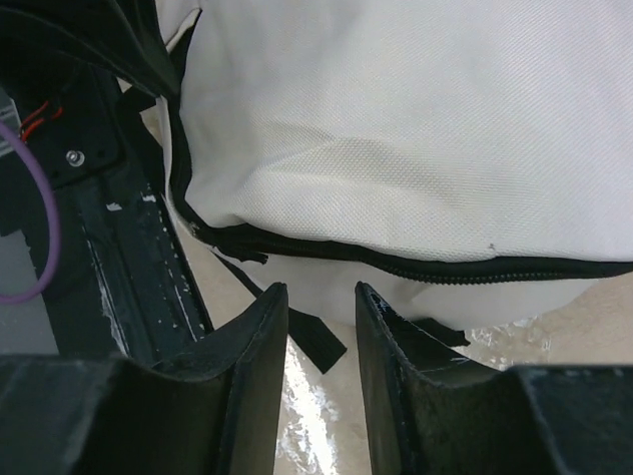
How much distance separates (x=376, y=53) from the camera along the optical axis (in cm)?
14.2

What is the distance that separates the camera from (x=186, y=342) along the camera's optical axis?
0.293 metres

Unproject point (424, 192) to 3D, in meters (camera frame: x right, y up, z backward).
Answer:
(0.034, 0.014, -0.125)

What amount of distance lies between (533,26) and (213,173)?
0.435ft

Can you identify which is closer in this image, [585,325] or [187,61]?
[187,61]

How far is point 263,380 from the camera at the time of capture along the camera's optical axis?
0.283ft

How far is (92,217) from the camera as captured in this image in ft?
1.032

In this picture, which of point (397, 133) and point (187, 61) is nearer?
point (397, 133)

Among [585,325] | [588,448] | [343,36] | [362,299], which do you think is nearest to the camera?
[588,448]

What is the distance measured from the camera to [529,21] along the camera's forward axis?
131 mm

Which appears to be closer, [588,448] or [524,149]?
[588,448]

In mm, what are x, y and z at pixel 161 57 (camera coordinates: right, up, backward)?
(-73, 85, -188)

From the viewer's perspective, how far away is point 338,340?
28.4 centimetres

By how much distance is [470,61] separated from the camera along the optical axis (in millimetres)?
131

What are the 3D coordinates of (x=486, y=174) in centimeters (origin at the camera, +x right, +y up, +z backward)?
(5.3, 2.0, -12.2)

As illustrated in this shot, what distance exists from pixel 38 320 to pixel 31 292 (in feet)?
0.073

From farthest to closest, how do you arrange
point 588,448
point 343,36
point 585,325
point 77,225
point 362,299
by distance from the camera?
point 77,225, point 585,325, point 343,36, point 362,299, point 588,448

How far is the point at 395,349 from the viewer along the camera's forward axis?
0.271 ft

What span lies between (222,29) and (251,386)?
0.607 ft

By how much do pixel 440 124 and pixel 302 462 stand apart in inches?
9.76

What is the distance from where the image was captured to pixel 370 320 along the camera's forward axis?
0.103 metres

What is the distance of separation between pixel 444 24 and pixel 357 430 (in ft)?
0.823

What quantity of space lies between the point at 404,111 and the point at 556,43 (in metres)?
0.055
